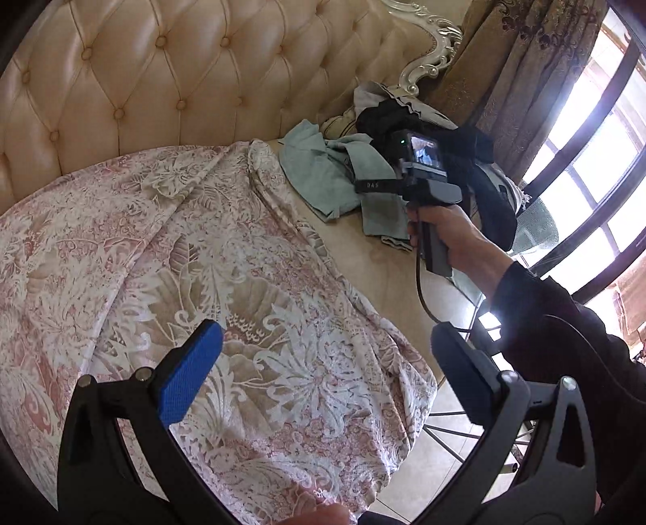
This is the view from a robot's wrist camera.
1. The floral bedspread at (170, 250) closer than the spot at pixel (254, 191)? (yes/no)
Yes
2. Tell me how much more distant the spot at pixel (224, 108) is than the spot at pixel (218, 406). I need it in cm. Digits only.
23.3
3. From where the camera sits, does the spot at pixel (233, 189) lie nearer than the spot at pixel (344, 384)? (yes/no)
No
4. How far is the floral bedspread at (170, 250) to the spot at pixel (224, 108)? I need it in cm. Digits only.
32.6
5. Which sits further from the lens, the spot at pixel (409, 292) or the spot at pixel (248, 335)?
spot at pixel (409, 292)
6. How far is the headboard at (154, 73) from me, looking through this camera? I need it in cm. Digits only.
24.9
